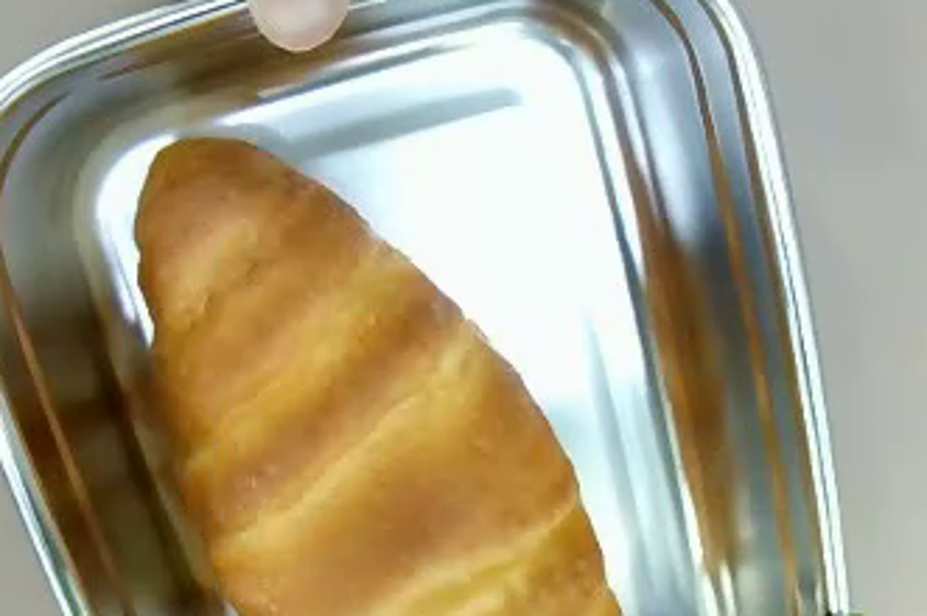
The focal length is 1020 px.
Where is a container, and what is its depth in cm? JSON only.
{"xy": [751, 264], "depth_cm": 16.0}
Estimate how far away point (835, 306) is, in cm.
21.4
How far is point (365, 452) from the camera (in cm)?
16.4
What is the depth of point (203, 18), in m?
0.136
